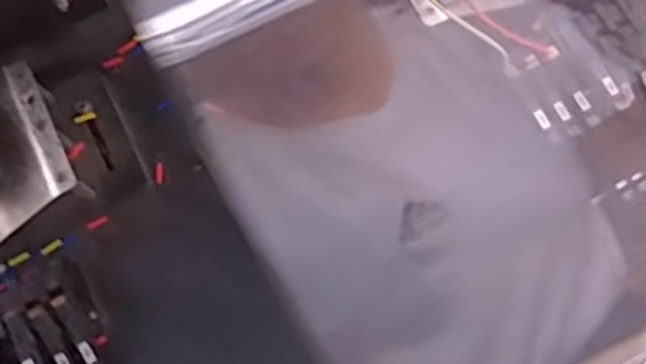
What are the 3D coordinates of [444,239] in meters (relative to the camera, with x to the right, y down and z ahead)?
(0.087, 0.041, 0.571)

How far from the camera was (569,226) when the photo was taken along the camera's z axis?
1.899 ft

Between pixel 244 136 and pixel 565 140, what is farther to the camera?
pixel 244 136

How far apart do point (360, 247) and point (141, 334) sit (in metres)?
0.16

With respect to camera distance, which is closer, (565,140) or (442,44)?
(565,140)

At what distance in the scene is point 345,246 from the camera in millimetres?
576

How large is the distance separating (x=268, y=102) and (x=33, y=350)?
0.761ft

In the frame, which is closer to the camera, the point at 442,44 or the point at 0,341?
the point at 0,341

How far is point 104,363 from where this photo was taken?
1.808 ft

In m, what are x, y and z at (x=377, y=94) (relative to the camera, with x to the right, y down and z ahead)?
(0.042, -0.067, 0.621)

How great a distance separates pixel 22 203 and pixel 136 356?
127 mm

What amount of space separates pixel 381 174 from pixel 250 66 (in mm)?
127

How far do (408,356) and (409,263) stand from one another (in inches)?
2.54

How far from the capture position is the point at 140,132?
1.914 ft

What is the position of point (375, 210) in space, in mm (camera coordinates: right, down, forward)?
(38, 20, 579)

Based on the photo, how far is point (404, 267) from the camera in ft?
1.87

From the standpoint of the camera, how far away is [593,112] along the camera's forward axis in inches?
21.34

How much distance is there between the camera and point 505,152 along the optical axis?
22.82 inches

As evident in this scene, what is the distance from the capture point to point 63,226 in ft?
1.89

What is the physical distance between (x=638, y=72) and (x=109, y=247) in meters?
0.39

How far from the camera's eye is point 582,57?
0.55 m
